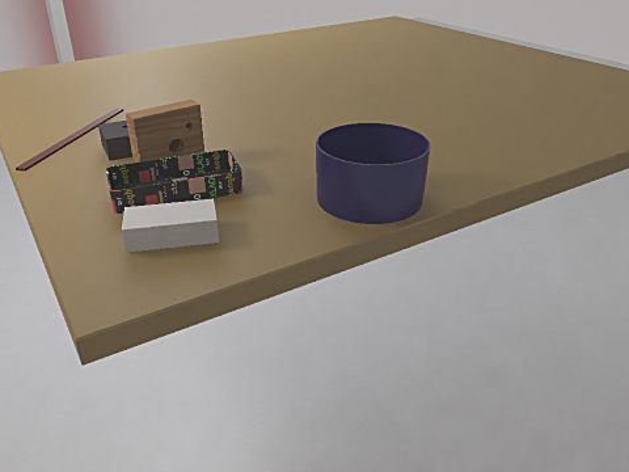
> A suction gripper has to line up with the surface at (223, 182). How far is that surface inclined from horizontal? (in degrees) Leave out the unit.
90
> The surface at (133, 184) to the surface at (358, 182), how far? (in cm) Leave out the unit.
29
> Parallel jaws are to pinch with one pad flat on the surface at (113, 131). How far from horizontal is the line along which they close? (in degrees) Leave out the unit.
89
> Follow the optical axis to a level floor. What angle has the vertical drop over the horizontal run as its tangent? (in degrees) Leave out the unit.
31
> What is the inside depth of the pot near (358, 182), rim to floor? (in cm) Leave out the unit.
6
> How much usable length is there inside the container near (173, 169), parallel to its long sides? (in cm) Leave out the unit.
15
